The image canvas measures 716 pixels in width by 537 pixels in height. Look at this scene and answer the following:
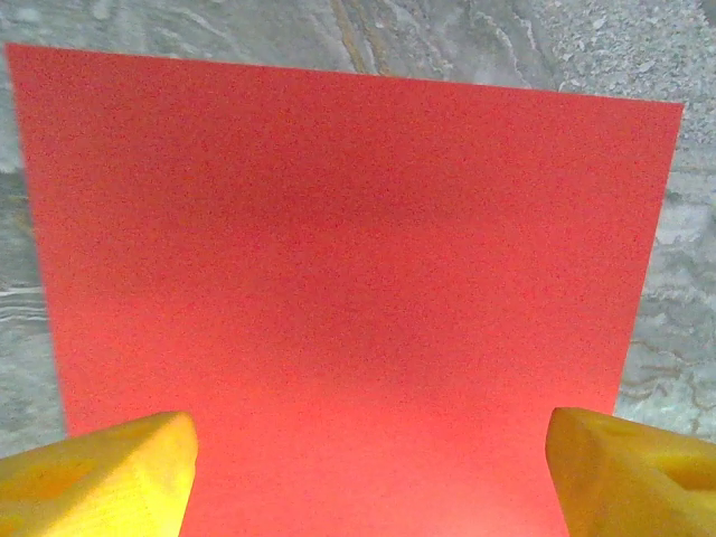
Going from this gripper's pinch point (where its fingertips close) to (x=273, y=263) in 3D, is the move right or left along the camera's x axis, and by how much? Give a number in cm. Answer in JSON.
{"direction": "left", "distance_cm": 2.8}

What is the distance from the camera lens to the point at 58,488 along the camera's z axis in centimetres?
7.3

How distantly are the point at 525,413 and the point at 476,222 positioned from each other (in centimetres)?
8.0

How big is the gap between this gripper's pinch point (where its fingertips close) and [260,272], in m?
0.06

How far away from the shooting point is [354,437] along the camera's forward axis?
0.15m

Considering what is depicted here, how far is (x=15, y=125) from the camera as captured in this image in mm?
106

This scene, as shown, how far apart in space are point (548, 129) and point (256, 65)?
3.55 inches

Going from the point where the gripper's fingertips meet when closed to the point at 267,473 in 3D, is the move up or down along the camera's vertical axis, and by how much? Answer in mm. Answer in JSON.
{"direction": "down", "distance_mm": 35}

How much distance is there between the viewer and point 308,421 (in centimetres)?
14.7

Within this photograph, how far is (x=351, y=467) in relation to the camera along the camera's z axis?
0.16 meters

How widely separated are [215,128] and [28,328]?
0.247 ft

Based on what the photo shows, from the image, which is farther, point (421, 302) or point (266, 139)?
point (421, 302)

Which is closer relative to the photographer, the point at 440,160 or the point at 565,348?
the point at 440,160

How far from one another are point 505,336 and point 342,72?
0.10 meters

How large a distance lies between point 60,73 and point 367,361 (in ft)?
0.38

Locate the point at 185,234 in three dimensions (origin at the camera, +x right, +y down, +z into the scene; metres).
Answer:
(-0.050, -0.010, 0.122)

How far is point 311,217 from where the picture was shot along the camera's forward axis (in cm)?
12.9

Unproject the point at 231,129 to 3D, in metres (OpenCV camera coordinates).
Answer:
(-0.035, -0.037, 0.117)

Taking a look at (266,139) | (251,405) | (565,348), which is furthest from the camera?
(565,348)

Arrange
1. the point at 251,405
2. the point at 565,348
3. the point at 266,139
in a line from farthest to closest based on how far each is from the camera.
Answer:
the point at 565,348, the point at 251,405, the point at 266,139

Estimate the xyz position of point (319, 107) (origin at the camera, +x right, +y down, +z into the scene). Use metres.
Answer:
(-0.012, -0.044, 0.121)

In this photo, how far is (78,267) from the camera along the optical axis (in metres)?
0.12

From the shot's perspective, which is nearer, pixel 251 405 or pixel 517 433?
pixel 251 405

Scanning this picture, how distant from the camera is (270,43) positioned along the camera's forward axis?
11.4 cm

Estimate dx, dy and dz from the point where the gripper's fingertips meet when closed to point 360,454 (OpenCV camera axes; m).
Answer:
(-0.002, 0.031, 0.063)

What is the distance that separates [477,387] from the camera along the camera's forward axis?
16.0 cm

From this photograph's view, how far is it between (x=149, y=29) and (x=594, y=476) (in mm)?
136
